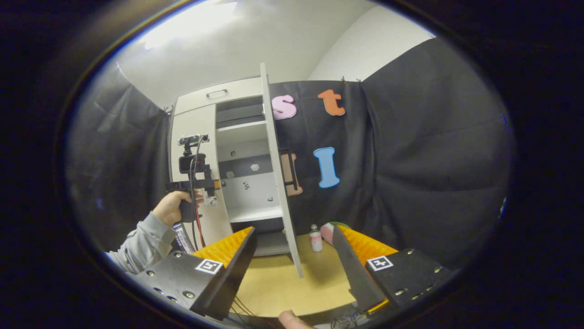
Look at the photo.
The spot at pixel (x=174, y=117) lies at roughly 534 mm from the camera.
The camera is separated from the spot at pixel (x=256, y=261) by 687 mm.
The camera is separated from the spot at pixel (x=227, y=150) by 883 mm.
The depth of the spot at pixel (x=284, y=212) is 349 mm.
Between the spot at pixel (x=260, y=128) and the spot at pixel (x=295, y=114), the lens is nearest to the spot at pixel (x=260, y=128).
